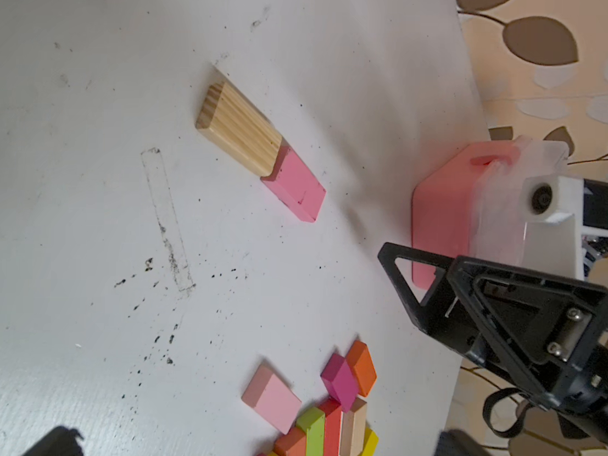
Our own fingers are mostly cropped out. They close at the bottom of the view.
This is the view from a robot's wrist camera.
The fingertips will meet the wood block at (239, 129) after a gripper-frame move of 1 centimetre to the left, 4 centimetres up and 17 centimetres forward.
